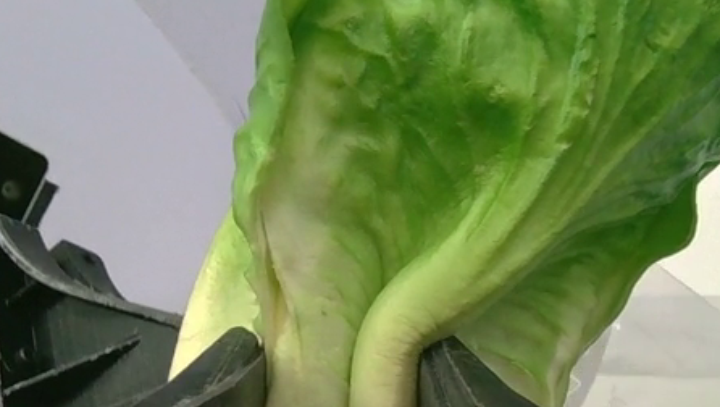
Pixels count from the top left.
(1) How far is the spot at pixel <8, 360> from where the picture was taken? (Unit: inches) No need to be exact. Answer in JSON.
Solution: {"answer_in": 9}
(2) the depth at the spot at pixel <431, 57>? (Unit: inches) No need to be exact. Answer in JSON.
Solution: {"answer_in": 5}
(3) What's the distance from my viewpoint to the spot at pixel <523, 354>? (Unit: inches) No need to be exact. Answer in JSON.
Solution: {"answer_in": 5}
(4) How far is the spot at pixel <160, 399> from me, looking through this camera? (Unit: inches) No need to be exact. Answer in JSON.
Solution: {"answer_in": 4}
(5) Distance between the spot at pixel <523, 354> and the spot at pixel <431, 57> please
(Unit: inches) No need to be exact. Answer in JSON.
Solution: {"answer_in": 2}
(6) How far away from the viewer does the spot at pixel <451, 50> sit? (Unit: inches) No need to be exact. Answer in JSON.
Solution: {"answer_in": 4}
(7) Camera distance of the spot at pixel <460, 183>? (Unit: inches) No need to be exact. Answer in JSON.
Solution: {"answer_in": 5}
